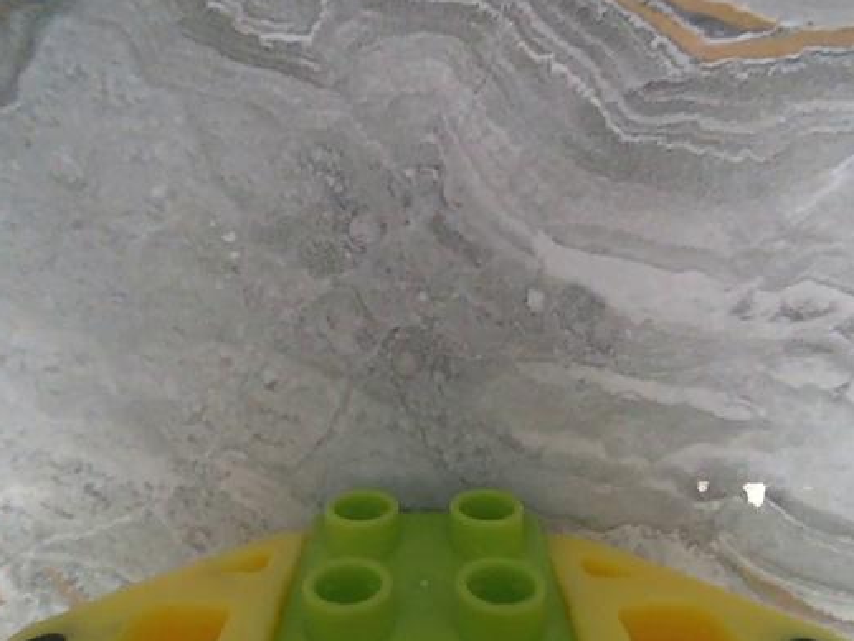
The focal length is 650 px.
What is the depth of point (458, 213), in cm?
8.3
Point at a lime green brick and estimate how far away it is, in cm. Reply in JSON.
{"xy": [423, 617], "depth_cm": 7.2}
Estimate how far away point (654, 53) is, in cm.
7.8
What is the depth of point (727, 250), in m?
0.084
